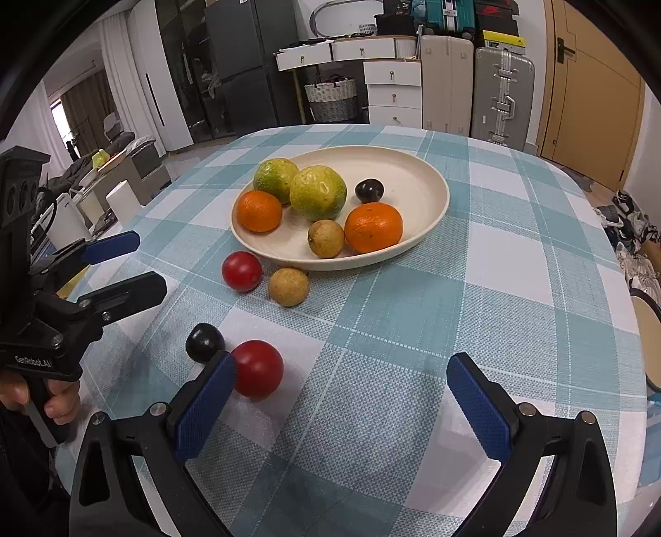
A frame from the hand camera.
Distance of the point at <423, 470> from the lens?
Roughly 101 millimeters.
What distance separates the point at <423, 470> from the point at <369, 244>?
Roughly 147 millimeters.
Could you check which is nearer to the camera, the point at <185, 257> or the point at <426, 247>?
The point at <426, 247>.
